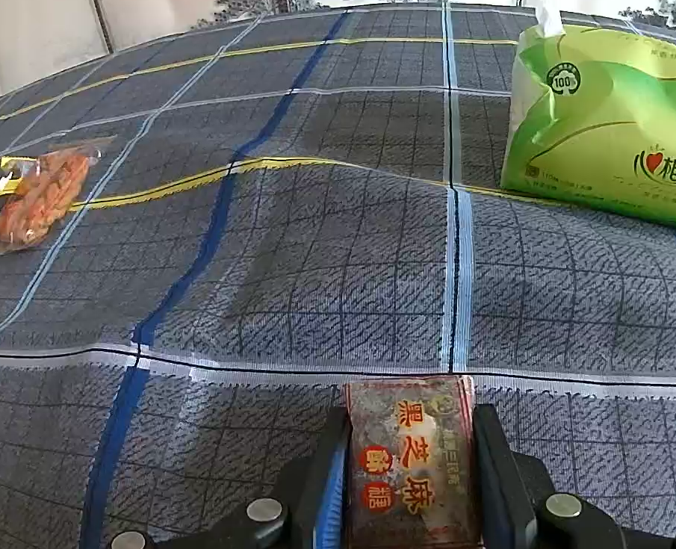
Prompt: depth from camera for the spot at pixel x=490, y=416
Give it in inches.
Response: It's about 4in away.

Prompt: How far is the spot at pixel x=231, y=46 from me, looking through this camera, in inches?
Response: Its depth is about 16in.

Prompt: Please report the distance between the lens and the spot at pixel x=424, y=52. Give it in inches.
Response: 13in.

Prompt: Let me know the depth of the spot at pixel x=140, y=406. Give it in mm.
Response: It's about 142mm away.

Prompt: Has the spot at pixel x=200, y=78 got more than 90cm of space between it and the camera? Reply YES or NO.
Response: NO

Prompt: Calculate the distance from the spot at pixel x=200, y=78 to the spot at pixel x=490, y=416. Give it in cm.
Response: It comes to 36cm.

